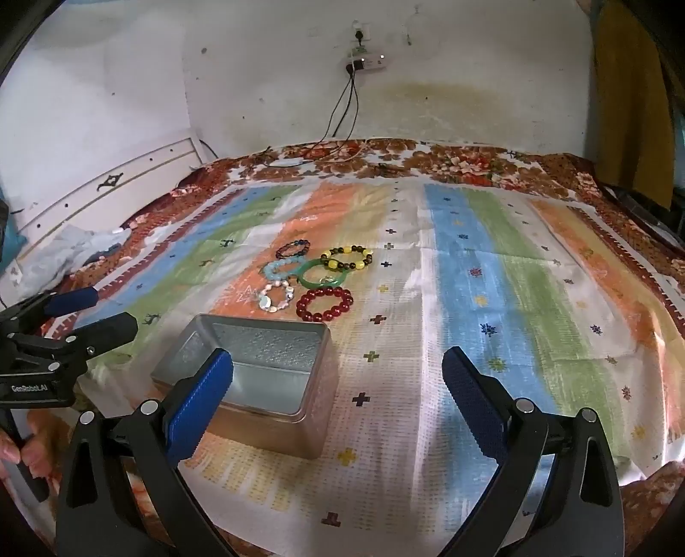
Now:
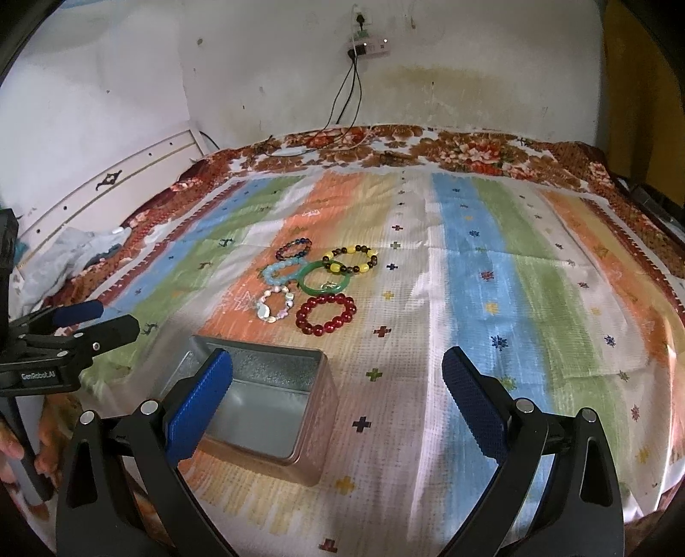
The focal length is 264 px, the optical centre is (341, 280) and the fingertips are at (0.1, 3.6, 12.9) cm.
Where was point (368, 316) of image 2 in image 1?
[364, 306]
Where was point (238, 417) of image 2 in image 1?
[240, 399]
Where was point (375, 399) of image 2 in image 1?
[373, 378]
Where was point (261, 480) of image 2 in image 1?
[263, 456]
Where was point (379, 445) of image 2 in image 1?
[378, 418]
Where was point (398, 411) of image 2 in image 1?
[395, 387]
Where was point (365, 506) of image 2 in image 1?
[368, 476]
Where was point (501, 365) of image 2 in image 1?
[491, 348]
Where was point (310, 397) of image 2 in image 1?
[313, 370]
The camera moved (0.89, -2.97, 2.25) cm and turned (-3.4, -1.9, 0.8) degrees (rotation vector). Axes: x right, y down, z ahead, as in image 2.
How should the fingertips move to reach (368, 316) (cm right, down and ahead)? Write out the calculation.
In image 1: (364, 306)
Lens distortion: small
Corrected for the turn = (364, 306) rotated by (3.4, 1.9, -0.8) degrees = (373, 290)
Parallax in y = 290 - 316 = -26 px
Pixels from centre = 290 - 280 = 10 px
Depth = (focal length * move down - pixels from centre * move ahead) / parallax = (264 * (-2.97) - 10 * 2.25) / (-26) = (-784.08 - 22.5) / (-26) = -806.58 / (-26) = 31.0 cm
Right of the camera = (x - centre x) * depth / focal length = (368 - 341) * 31.0 / 264 = 3.2 cm
Down from the camera = (y - centre y) * depth / focal length = (316 - 280) * 31.0 / 264 = 4.2 cm
From the fingertips = (right, down, depth) - fingertips = (3.2, 4.2, 31.0) - (0.1, 3.6, 12.9) = (3.1, 0.6, 18.1) cm
Between the fingers? no
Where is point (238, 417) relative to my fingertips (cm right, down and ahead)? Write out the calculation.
In image 1: (240, 399)
Lens distortion: too large to triangulate
Depth: about 21.7 cm
Right of the camera: about -10.0 cm
Down from the camera: about 13.2 cm
From the fingertips = (right, down, depth) - fingertips = (-10.0, 13.2, 21.7) - (0.1, 3.6, 12.9) = (-10.1, 9.6, 8.8) cm
Between the fingers? no
